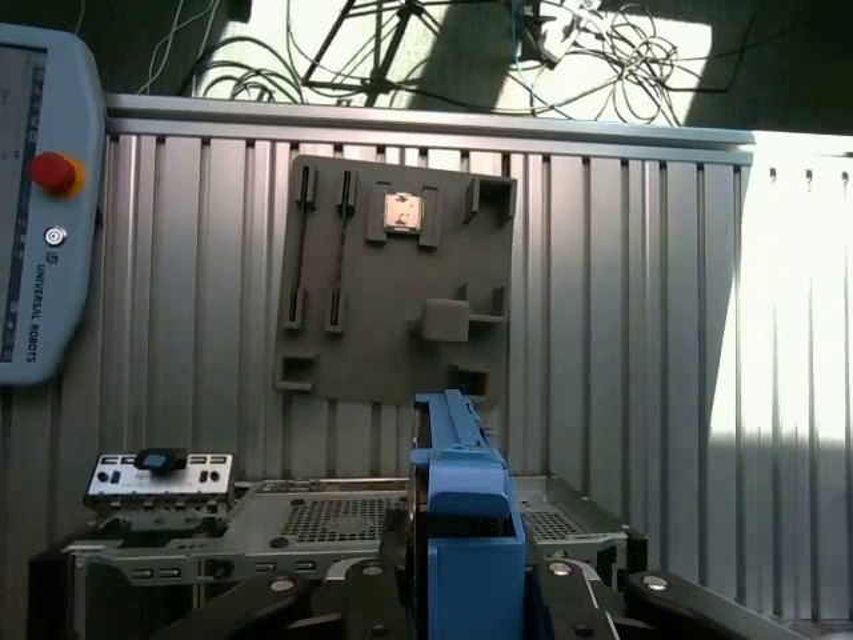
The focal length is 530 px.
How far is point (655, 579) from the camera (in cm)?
10.7
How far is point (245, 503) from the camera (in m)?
0.402
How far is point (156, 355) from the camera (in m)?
0.468
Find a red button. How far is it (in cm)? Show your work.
Location: (51, 172)
Edge pixels: (42, 187), (64, 158)
Size in pixels = sqrt((64 - 42)**2 + (187 - 158)**2) = 36 px
Physical size ~ 2.8 cm
Depth = focal length * physical size / size in pixels = 530 * 2.8 / 36 = 41.2 cm
